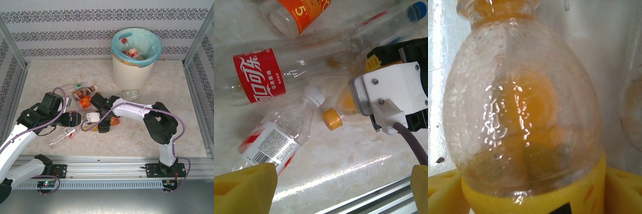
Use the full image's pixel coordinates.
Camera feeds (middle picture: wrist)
How far is the white-capped bottle located at (277, 135) displaced sideways from the gripper fingers? A rough figure will do. Write numbers in words.

left: three inches

How far is the orange-labelled bottle located at (301, 11) displaced sideways from the gripper fingers? A rough figure will do. Write numbers in words.

left: two inches

How far is the red-labelled cola bottle located at (260, 75) displaced sideways from the gripper fingers? A rough figure will do. Write numbers in words.

left: four inches

Does the TCP fall short of the orange-labelled bottle located at (301, 11) after 14 inches along its heading?

no

If the hand keeps moving straight where it points, how far until the fingertips are level with the white-capped bottle located at (277, 135)? A rough figure will do. Write numbers in words.

four inches

